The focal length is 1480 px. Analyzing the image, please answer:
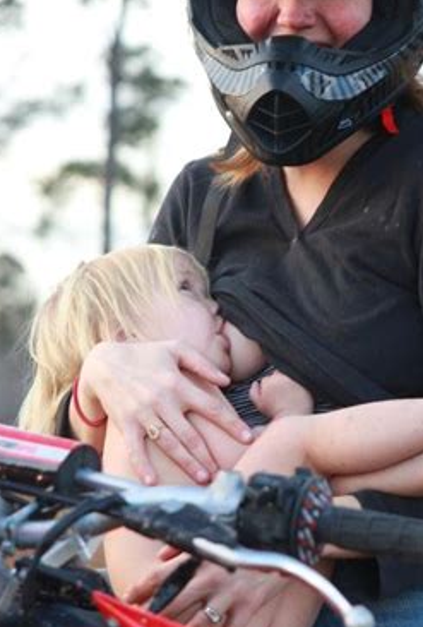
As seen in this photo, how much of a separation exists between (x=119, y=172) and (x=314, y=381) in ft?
99.4

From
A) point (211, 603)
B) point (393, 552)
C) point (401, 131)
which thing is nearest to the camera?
point (393, 552)

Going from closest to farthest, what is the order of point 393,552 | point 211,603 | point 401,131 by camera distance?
point 393,552, point 211,603, point 401,131

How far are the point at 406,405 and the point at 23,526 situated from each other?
76cm

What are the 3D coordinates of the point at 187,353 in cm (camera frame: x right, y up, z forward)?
(-4, -7, 261)

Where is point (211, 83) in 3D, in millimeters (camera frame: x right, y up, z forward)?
(0, 425, 2738)

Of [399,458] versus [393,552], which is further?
[399,458]

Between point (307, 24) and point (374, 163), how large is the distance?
11.0 inches

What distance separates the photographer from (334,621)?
2487mm

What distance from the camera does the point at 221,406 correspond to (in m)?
2.57

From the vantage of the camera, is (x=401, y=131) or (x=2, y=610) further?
(x=401, y=131)

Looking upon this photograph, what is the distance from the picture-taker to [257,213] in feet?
9.57

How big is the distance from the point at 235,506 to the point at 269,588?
0.61 metres

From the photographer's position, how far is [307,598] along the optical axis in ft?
7.86

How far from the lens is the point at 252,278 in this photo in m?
2.79

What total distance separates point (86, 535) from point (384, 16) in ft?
4.17

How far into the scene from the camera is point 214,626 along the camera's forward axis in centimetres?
232

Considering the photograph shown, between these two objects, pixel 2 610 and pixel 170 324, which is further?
pixel 170 324

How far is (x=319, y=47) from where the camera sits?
2.62m

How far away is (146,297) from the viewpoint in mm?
2777

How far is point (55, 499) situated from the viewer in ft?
6.24

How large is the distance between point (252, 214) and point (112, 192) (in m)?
24.9

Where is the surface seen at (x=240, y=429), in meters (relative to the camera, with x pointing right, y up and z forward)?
(0.05, -0.20, 2.54)
